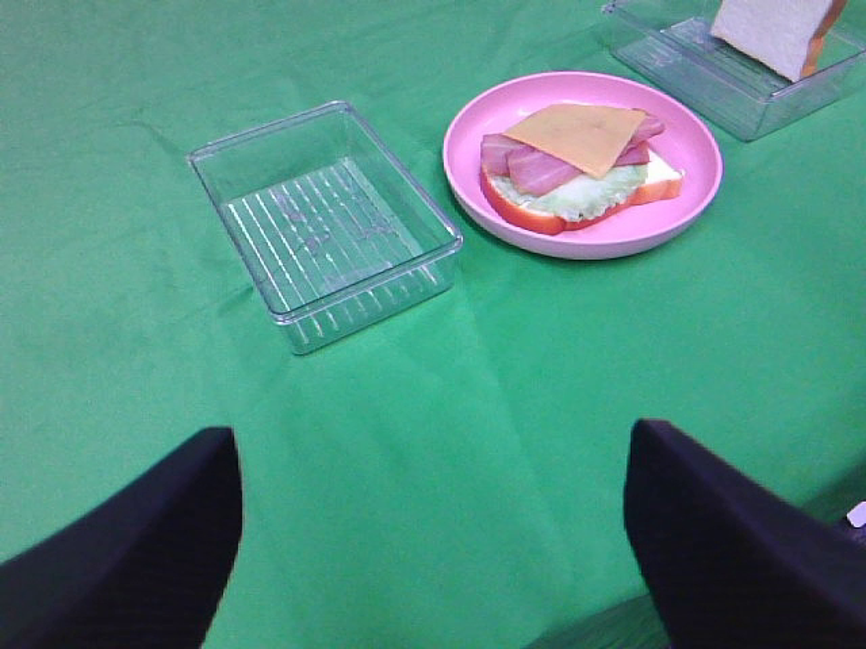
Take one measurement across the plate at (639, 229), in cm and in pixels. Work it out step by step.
Actual size ~ 20.8 cm
Edge pixels: (444, 165), (723, 165)
Apparent size = 723 - 444 = 279 px
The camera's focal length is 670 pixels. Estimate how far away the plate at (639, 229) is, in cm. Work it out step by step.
Depth = focal length * actual size / apparent size = 670 * 20.8 / 279 = 49.9 cm
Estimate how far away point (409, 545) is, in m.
0.355
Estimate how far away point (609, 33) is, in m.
0.659
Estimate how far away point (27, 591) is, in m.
0.069
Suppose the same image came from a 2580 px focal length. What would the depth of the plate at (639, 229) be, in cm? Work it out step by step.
Depth = focal length * actual size / apparent size = 2580 * 20.8 / 279 = 192.3 cm
